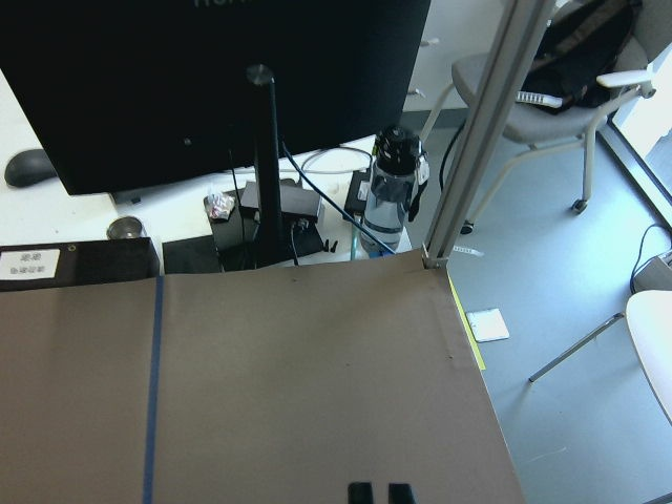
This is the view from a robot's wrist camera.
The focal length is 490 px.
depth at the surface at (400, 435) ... 561 millimetres.
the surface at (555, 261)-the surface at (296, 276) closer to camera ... The surface at (296, 276).
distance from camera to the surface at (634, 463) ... 1393 millimetres.
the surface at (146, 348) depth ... 603 millimetres.
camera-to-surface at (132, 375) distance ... 580 millimetres.
